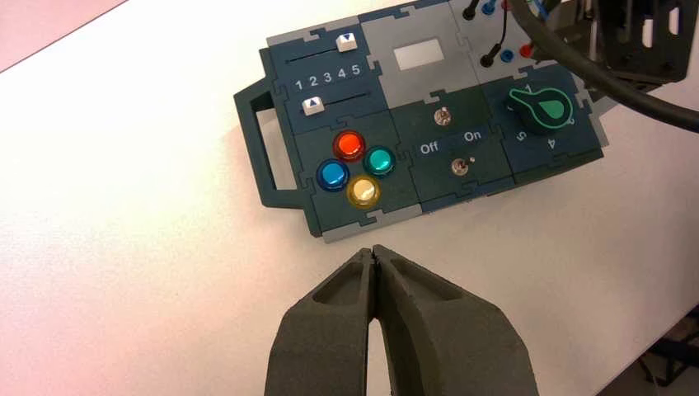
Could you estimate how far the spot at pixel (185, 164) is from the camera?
43.5 centimeters
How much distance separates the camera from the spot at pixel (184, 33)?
45.8 centimeters
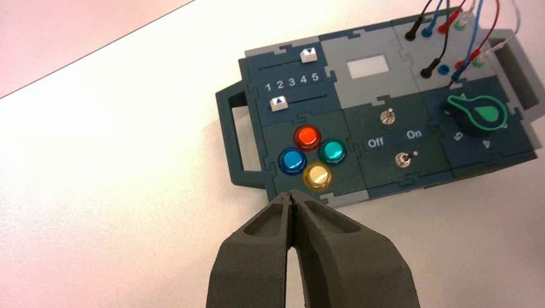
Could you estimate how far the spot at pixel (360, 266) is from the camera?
7.1 centimeters
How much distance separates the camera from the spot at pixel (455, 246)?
36.5 centimeters
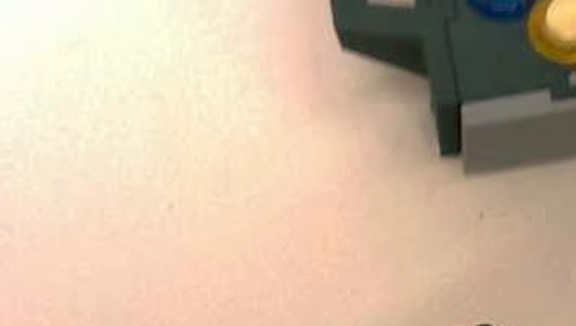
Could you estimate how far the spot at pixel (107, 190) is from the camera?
41.4 centimeters
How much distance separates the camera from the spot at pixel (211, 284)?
38.5 centimeters
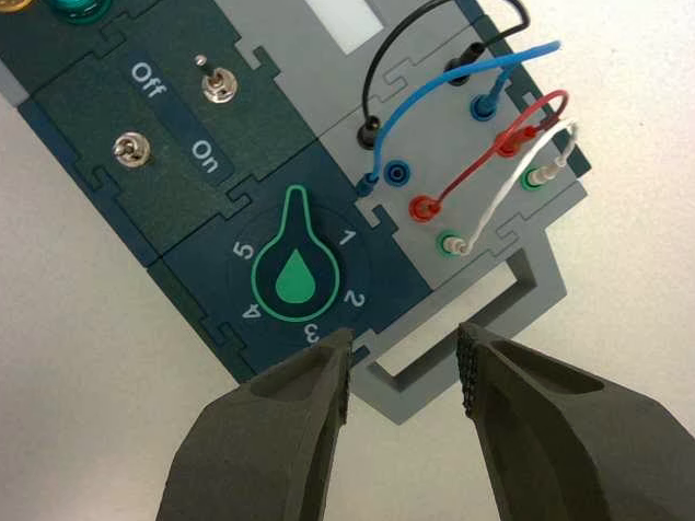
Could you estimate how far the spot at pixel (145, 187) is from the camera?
23.4 centimeters
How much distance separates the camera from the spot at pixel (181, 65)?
23.1 centimeters
